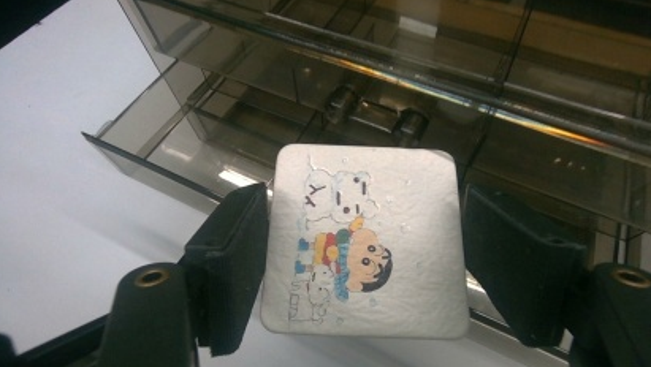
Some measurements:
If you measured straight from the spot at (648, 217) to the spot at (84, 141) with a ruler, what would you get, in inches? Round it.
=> 11 inches
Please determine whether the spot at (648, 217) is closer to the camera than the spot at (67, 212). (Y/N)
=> Y
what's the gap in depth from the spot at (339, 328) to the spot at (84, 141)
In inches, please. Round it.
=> 6 inches
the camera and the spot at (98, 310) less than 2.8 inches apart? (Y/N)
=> N
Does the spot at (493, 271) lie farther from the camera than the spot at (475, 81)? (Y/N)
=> N
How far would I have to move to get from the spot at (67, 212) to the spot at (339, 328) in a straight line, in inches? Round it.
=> 8 inches
